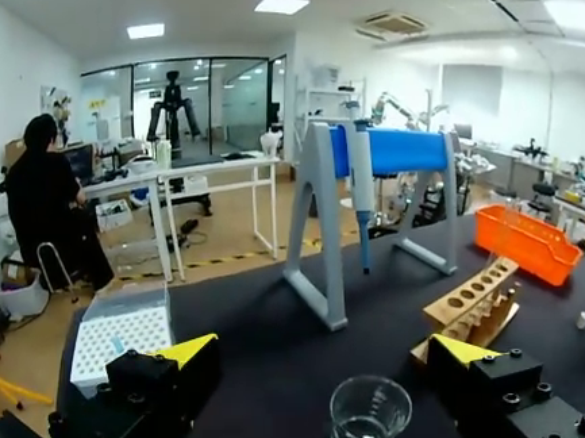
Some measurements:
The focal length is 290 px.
How much distance separates the camera from pixel (185, 227), in metres?
Answer:
2.669 metres
In terms of distance to the camera, which is greater: pixel (366, 244) or pixel (489, 115)?
Answer:
Pixel (489, 115)
Work out how far pixel (388, 152) is from the camera's viewpoint. Answer in metres.
Answer:
0.406 metres
Next: pixel (500, 95) or pixel (350, 275), which is closer to the camera?
Answer:
Pixel (350, 275)
At what distance from the camera does pixel (387, 394) appear, in metres?
Answer:
0.208 metres
